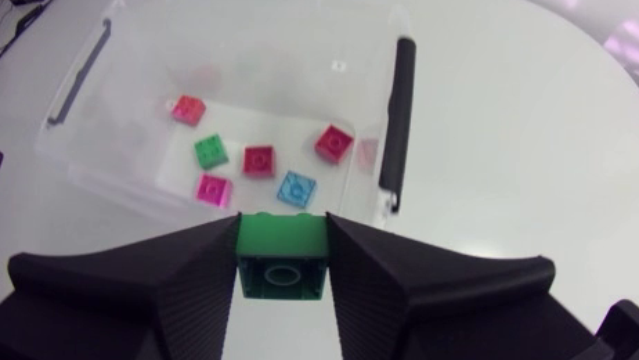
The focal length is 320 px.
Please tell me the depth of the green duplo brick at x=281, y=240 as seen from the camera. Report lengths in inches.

I'd estimate 4.4 inches.

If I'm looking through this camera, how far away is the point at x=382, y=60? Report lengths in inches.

I'd estimate 9.3 inches.

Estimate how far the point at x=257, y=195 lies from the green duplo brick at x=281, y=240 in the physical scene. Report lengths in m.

It's about 0.242 meters.

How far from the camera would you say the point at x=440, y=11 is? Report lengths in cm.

Roughly 41.6 centimeters.

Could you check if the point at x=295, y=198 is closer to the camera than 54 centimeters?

yes

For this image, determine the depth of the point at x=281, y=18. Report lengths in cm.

I'd estimate 23.3 centimeters.

